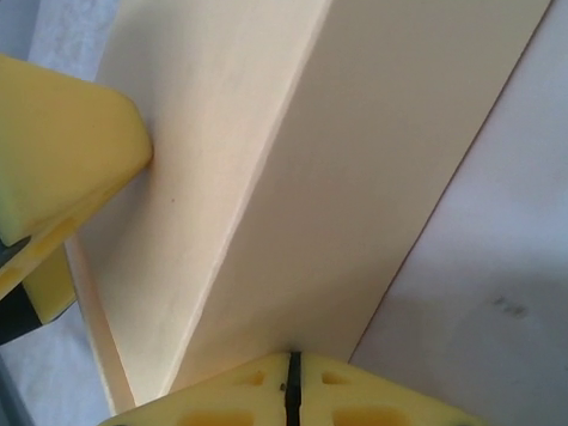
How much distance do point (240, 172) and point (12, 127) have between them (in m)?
0.037

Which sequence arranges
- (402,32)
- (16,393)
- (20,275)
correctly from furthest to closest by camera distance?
(16,393)
(20,275)
(402,32)

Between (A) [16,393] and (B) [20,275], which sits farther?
(A) [16,393]

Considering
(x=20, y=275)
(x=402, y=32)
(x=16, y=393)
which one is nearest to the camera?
(x=402, y=32)

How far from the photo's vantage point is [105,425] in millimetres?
66

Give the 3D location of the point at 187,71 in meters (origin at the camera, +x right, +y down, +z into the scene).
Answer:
(-0.019, -0.028, 0.093)

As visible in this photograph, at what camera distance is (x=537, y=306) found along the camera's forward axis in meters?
0.073

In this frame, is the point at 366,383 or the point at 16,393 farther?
the point at 16,393

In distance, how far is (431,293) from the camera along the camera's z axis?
8.9 cm

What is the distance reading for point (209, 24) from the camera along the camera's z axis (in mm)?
88

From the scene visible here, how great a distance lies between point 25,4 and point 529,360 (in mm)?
660

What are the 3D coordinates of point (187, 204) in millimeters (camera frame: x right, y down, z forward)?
(-17, -2, 83)

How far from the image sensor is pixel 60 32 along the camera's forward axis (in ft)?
1.330

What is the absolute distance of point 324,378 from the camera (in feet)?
0.263

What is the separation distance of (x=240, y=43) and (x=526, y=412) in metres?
0.074

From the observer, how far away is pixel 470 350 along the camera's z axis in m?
0.081

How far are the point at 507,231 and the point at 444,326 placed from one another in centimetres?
2.1

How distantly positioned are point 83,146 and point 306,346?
0.180ft

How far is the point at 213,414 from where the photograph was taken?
0.234ft

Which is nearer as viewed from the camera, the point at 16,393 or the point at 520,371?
the point at 520,371

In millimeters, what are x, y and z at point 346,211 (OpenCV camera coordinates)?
(10, 0, 78)

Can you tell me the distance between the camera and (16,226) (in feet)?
0.229

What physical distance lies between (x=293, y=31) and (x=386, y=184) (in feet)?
0.098
